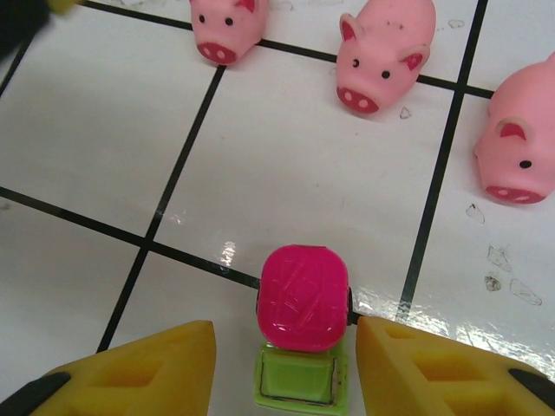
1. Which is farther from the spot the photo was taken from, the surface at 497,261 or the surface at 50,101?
the surface at 50,101
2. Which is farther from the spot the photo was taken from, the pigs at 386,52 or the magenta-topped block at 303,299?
the pigs
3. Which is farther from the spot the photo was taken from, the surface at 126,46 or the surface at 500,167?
the surface at 126,46
